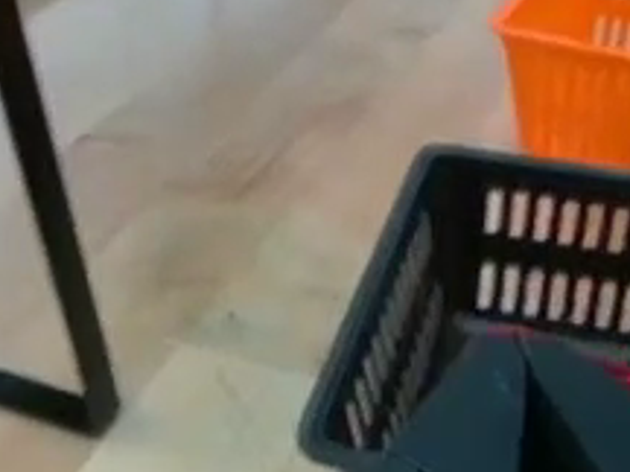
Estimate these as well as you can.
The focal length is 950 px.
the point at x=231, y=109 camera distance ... 39 cm
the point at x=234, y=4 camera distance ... 48 cm
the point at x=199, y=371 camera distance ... 28 cm
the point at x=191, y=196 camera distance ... 35 cm
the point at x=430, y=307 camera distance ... 26 cm
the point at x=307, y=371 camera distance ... 28 cm
